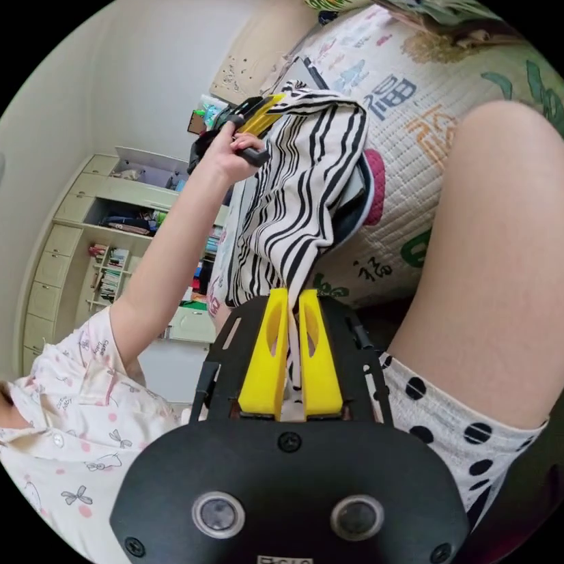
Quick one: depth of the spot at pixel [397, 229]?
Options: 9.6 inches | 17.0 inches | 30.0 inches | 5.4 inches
9.6 inches

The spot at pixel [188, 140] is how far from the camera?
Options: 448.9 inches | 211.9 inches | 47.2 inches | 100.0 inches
100.0 inches

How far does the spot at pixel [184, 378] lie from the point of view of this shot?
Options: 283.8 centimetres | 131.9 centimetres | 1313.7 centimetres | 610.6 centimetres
283.8 centimetres

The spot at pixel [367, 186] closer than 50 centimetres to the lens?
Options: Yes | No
Yes

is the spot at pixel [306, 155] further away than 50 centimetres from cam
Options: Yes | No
No

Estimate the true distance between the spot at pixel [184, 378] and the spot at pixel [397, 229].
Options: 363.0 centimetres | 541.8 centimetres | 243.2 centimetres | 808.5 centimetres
363.0 centimetres

